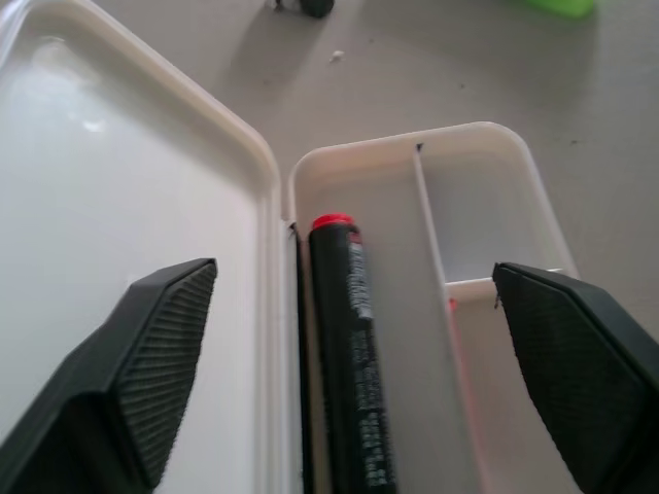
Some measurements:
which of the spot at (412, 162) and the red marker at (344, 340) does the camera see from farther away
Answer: the spot at (412, 162)
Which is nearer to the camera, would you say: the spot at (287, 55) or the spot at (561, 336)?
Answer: the spot at (561, 336)
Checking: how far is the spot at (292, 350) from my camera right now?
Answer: 149 mm
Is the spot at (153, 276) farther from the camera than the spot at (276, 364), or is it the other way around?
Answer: the spot at (276, 364)
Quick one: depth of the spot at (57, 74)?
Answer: 117 mm
